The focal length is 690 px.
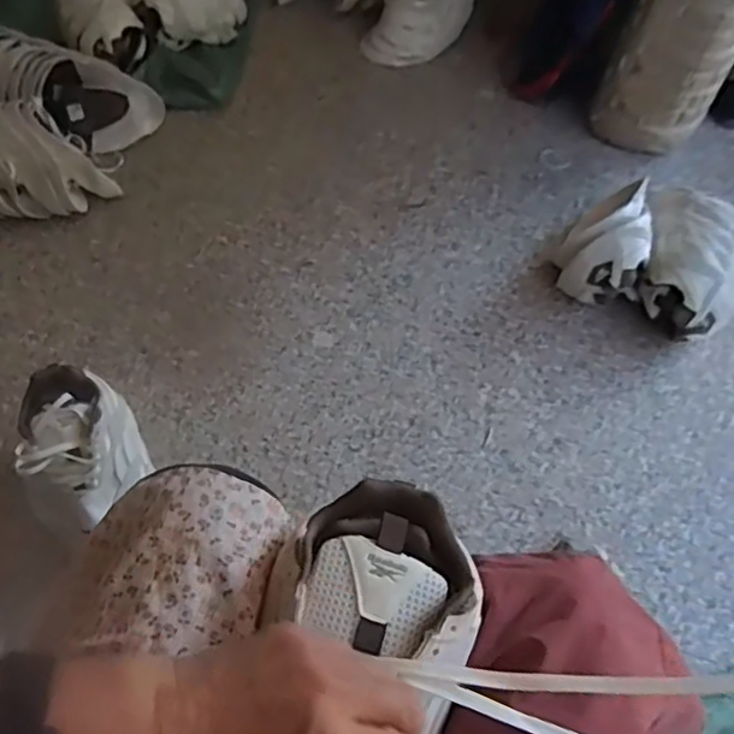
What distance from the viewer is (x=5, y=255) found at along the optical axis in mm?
1111

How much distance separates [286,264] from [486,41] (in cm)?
75.7

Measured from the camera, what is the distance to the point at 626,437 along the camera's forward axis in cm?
104.5

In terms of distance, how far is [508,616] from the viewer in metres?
0.420

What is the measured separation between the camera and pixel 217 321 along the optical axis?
108.1 cm

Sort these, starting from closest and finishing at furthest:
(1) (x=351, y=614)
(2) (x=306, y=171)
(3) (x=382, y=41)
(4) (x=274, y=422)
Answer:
(1) (x=351, y=614) → (4) (x=274, y=422) → (2) (x=306, y=171) → (3) (x=382, y=41)

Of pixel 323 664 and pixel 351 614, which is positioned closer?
pixel 323 664

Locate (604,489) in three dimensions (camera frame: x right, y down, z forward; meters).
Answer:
(0.303, 0.170, 0.991)

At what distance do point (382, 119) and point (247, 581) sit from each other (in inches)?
46.39

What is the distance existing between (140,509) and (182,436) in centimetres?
52.5

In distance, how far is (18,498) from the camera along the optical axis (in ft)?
2.862

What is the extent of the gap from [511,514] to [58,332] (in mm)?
721

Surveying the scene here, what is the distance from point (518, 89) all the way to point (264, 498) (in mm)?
1333

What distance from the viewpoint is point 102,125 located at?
1306mm

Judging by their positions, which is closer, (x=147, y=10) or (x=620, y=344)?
(x=620, y=344)

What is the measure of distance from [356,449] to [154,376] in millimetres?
322

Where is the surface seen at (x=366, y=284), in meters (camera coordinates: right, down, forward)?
(-0.014, -0.126, 1.171)

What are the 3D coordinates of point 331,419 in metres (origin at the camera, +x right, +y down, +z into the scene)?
(-0.059, 0.079, 1.000)

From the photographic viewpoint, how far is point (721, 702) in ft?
2.676

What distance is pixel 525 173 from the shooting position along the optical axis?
1.373m

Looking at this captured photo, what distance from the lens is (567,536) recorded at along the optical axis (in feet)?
3.076

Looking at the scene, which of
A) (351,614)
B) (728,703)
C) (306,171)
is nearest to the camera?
(351,614)

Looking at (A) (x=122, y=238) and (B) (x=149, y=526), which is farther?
(A) (x=122, y=238)
